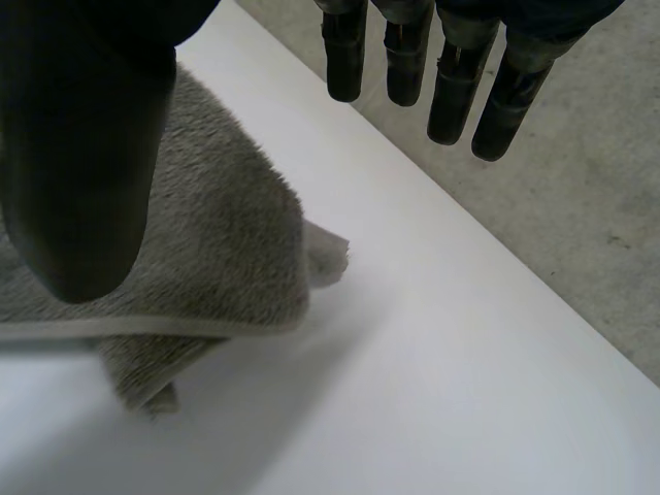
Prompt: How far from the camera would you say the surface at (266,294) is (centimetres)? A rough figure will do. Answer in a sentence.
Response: The estimated depth of the surface at (266,294) from the camera is 19 centimetres.

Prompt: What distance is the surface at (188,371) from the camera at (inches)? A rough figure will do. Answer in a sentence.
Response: From the viewpoint of this photo, the surface at (188,371) is 8 inches away.

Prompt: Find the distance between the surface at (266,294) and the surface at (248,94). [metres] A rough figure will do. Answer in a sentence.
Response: From the surface at (266,294) to the surface at (248,94) it is 0.36 metres.

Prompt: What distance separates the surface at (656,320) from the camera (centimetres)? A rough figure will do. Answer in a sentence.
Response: The surface at (656,320) appears at a camera distance of 54 centimetres.

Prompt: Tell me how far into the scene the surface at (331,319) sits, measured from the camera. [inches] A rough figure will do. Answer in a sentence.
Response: The estimated depth of the surface at (331,319) from the camera is 11 inches.

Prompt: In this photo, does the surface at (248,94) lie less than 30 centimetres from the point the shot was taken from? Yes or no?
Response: No

